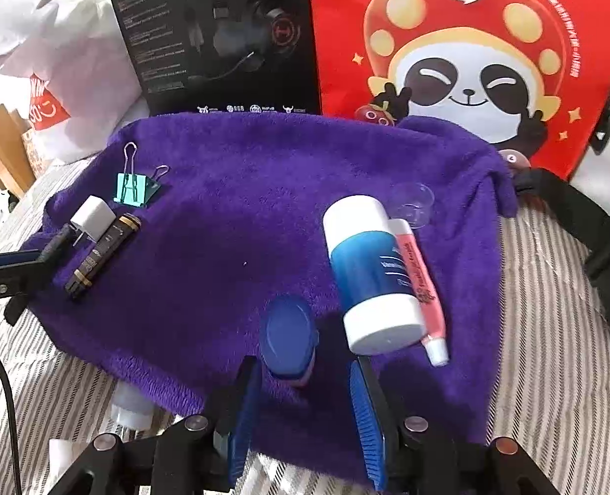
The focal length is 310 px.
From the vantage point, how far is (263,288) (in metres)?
0.169

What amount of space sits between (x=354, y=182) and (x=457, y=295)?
0.109 metres

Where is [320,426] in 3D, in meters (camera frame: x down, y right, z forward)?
(0.079, 0.007, 0.120)

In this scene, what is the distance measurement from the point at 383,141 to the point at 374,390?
172 mm

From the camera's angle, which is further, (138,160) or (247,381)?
(138,160)

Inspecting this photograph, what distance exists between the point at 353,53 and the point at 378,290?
6.93 inches

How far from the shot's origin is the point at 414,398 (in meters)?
0.122

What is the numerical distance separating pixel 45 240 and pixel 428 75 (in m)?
0.319

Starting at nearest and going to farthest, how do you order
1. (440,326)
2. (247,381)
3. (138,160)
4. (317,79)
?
(247,381) → (440,326) → (317,79) → (138,160)

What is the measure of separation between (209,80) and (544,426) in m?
0.374

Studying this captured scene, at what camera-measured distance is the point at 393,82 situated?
7.68 inches

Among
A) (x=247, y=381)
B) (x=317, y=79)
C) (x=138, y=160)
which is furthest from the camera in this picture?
(x=138, y=160)

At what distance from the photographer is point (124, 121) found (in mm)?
312

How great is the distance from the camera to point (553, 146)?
6.91 inches

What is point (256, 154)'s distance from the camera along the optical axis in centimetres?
24.2

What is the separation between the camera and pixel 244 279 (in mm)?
174

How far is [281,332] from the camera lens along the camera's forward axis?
118 millimetres

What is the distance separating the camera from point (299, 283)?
0.554 feet

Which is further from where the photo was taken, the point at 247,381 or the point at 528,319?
the point at 528,319

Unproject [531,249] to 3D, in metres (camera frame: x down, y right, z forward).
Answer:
(-0.004, 0.159, 0.175)

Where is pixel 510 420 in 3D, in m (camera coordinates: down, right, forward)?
(0.084, 0.106, 0.112)

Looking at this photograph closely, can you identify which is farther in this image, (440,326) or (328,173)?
(328,173)

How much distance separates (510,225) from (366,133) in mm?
124
